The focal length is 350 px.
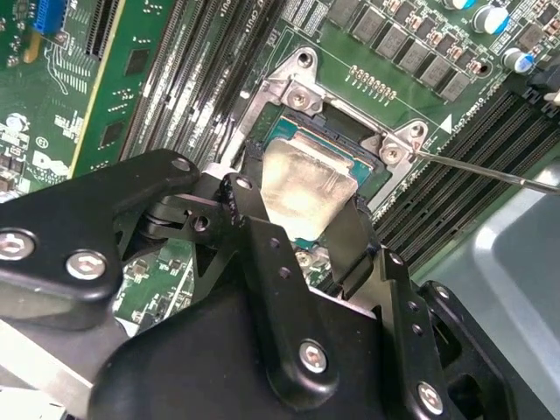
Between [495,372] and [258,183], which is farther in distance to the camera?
[258,183]

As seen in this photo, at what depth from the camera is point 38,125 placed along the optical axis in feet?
0.485

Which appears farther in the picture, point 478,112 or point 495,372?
point 478,112

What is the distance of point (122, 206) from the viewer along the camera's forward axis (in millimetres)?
78

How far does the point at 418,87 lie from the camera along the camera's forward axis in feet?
0.444

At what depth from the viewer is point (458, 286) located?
6.79 inches

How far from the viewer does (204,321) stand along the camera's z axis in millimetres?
66

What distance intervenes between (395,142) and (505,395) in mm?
95

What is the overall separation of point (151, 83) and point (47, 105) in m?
0.048

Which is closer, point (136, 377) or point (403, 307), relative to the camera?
point (136, 377)

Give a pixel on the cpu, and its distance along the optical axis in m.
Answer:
(303, 184), 0.146 m

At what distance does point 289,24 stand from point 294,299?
0.099 m

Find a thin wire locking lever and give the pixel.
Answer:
(496, 173)

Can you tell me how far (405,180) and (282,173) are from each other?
59mm

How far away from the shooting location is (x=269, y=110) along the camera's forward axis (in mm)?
141

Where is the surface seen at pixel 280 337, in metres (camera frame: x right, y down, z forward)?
(0.000, 0.023, 0.063)

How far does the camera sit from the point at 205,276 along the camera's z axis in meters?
0.101

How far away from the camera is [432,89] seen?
0.134 metres

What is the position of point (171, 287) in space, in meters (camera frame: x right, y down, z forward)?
(-0.062, 0.046, 0.202)
